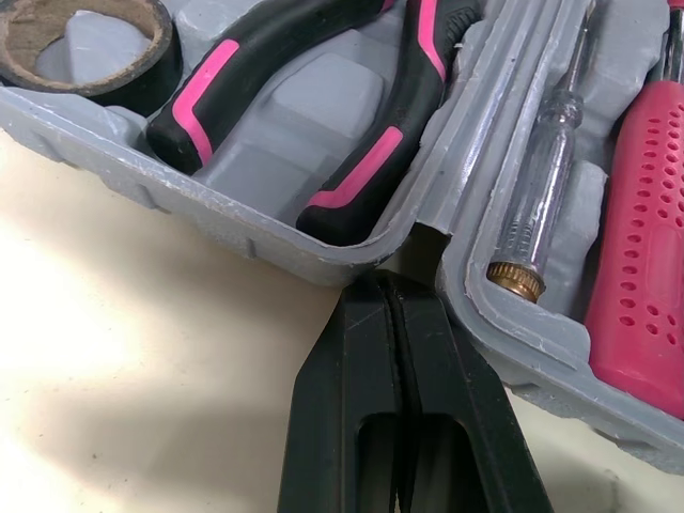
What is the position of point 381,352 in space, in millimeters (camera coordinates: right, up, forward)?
(6, -15, 65)

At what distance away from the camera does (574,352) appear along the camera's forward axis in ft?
0.26

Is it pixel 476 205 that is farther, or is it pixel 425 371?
pixel 476 205

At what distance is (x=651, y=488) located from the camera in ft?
0.29

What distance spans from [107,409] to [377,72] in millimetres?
104

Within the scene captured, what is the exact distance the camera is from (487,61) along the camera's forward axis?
11.3 centimetres

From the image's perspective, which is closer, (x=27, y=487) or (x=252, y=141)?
(x=27, y=487)

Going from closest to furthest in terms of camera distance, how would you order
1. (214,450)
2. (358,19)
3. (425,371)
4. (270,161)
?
(425,371) < (214,450) < (270,161) < (358,19)

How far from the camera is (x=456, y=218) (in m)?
0.09

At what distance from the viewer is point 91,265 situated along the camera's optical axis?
93 millimetres

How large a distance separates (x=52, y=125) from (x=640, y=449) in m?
0.13

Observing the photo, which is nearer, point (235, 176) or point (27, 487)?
point (27, 487)

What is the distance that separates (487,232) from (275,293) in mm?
47

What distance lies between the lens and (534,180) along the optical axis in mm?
105

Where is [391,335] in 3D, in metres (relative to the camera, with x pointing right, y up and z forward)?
(0.008, -0.013, 0.071)

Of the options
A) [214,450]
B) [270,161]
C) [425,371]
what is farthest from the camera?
[270,161]

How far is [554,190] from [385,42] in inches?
2.50

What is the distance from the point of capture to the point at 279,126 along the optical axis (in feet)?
0.34

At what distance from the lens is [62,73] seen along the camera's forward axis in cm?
10.0

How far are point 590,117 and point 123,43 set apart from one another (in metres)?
0.13

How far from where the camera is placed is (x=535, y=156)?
0.357 ft

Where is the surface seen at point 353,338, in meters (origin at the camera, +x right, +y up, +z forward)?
(0.002, -0.013, 0.068)

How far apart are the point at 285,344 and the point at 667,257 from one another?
0.09 metres
